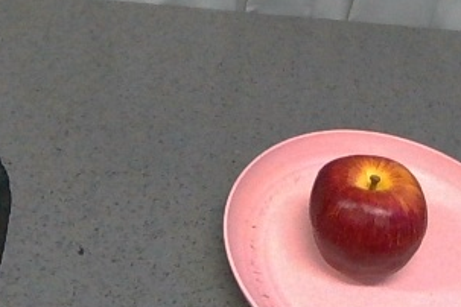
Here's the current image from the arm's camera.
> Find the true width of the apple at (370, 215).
~0.074 m
